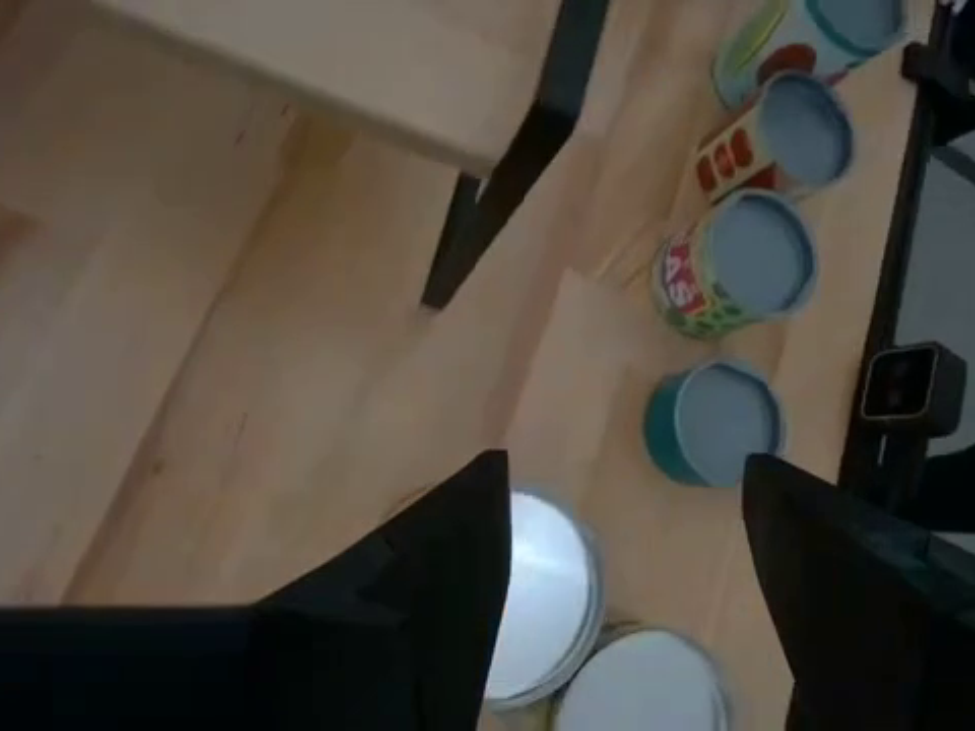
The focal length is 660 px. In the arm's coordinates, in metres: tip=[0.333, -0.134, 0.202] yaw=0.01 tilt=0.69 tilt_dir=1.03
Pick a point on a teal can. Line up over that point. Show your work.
Teal can: pixel (716, 415)
Spot straight below the gripper: (419, 509)
Gap right in the image ≈ 0.139 m
Gap up in the image ≈ 0.048 m
Image right, in the arm's axes = (cos(yaw), sin(yaw)) = (cos(0.01), sin(0.01)) = (1.000, 0.010)
Image up, in the arm's axes = (-sin(yaw), cos(yaw)) = (-0.010, 1.000)
Move = gap right * image right + gap up * image up = 0.139 * (1.000, 0.010) + 0.048 * (-0.010, 1.000) = (0.139, 0.049) m
New position = tip + move = (0.333, -0.134) + (0.139, 0.049) = (0.472, -0.085) m
Distance to move = sqrt(0.139^2 + 0.049^2) = 0.147 m
Lined up before the move (within 0.02 m)? 0.147 >= 0.02, so no
